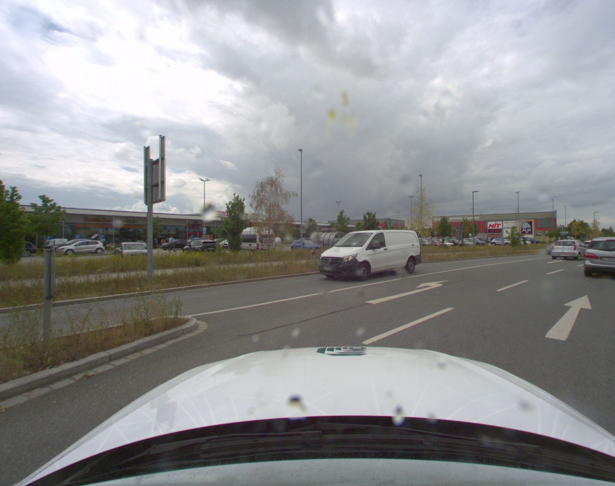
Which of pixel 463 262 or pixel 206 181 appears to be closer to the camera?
pixel 463 262

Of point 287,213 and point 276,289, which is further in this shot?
point 287,213

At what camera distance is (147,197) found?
10.6m

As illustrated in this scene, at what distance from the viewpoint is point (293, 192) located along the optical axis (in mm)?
21467

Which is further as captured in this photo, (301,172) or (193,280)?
(301,172)

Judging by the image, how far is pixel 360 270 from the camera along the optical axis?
10.9m

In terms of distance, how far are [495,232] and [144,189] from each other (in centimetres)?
5450

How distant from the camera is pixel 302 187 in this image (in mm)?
30484

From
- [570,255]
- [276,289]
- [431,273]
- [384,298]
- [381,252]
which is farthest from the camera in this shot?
[570,255]

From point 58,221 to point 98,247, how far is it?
4.43m

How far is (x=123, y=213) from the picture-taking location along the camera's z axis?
54814 millimetres

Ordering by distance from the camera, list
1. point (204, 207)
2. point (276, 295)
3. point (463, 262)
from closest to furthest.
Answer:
point (276, 295) → point (463, 262) → point (204, 207)

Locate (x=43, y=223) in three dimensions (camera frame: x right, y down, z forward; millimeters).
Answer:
(-24731, -1941, 31232)

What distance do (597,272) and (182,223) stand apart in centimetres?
6918

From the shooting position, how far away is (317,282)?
10.3 meters

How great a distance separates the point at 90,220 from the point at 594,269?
215 ft

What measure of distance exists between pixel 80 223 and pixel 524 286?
2512 inches

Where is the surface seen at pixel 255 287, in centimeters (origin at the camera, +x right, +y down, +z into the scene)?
(-158, 136, 976)

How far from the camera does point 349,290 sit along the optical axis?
847 centimetres

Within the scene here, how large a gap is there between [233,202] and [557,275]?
70.7 ft

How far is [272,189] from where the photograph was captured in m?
21.3

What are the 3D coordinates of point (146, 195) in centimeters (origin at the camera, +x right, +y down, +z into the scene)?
(-560, -167, 1121)

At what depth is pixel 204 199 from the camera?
47002mm
